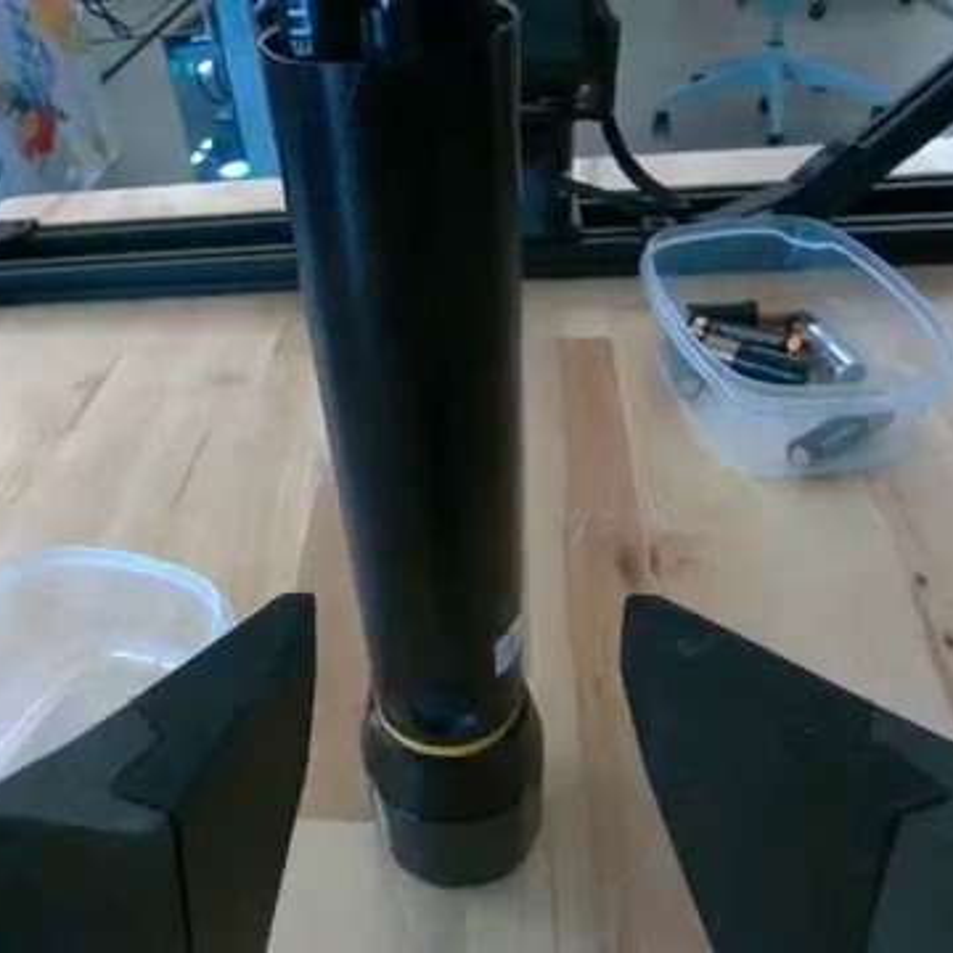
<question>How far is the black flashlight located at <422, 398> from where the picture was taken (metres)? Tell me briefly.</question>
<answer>Around 0.149m.</answer>
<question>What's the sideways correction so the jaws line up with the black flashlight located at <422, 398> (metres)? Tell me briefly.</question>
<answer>Something like 0.004m left.</answer>
